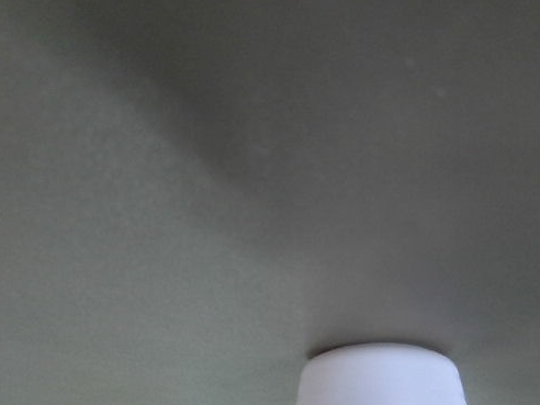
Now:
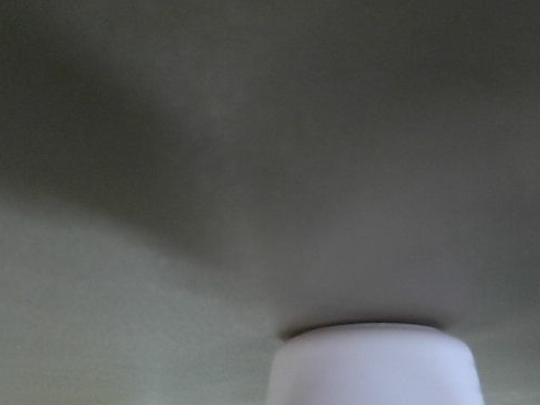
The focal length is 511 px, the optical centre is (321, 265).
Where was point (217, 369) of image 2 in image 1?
[252, 393]
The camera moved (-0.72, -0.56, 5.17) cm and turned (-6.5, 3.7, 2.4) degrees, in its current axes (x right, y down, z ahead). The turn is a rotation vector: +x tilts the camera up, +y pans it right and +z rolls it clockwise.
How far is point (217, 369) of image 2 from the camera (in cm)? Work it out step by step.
In image 1: (252, 393)
Lens distortion: small
Without the rotation = (252, 393) rotated by (6.5, -3.7, -2.4) degrees = (224, 337)
Shift in y = 337 - 369 = -32 px
Pixels from centre = 337 - 265 = 72 px
Depth = (focal length * move down - pixels from centre * move ahead) / shift = (511 * (-0.56) - 72 * 5.17) / (-32) = (-286.16 - 372.24) / (-32) = -658.4 / (-32) = 20.6 cm
